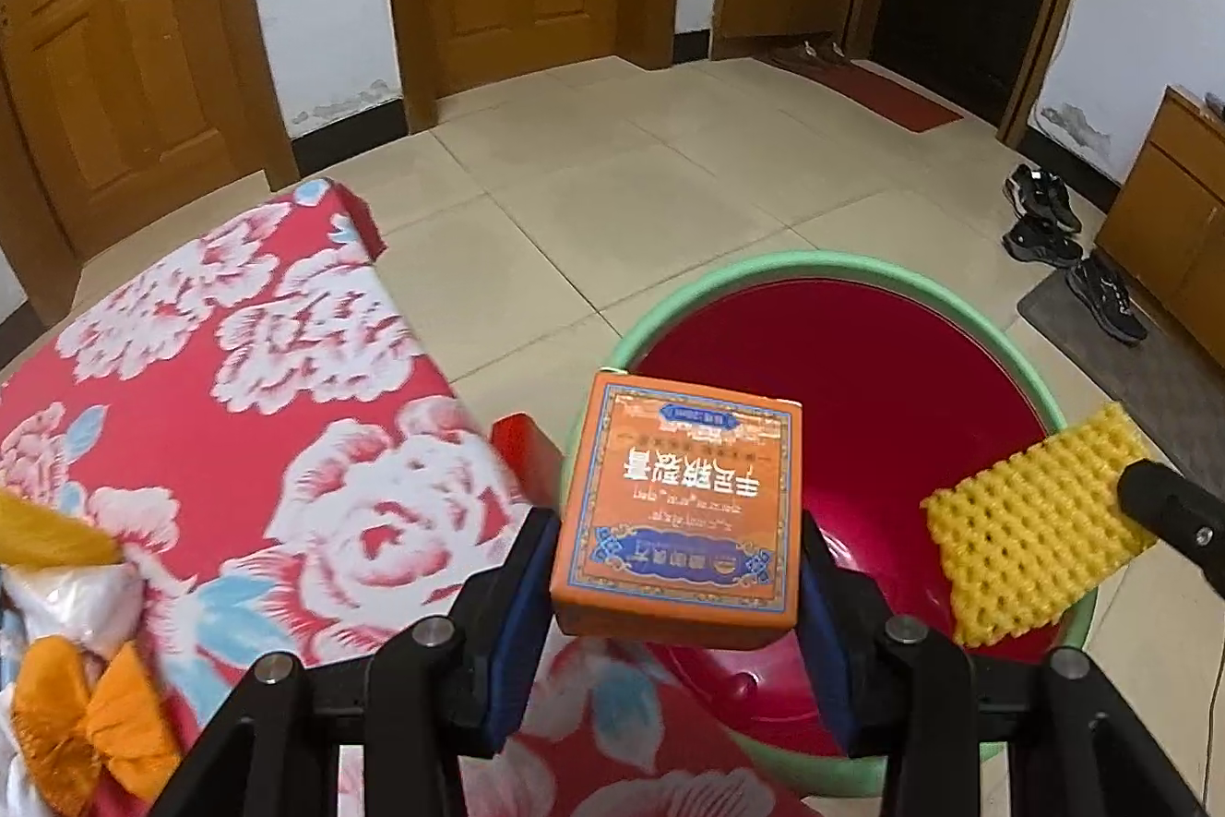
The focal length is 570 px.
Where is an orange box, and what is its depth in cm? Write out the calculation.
Position in the image: (682, 526)
Edges: (568, 500), (800, 522)
Apparent size = sqrt((800 - 568)^2 + (522 - 500)^2) = 233 px
True size ≈ 4.3 cm
Distance from the camera = focal length * true size / apparent size = 570 * 4.3 / 233 = 10.5 cm
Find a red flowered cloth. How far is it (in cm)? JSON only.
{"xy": [246, 414], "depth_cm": 17.9}
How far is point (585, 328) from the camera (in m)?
0.988
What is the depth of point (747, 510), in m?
0.102
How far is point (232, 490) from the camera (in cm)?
15.7
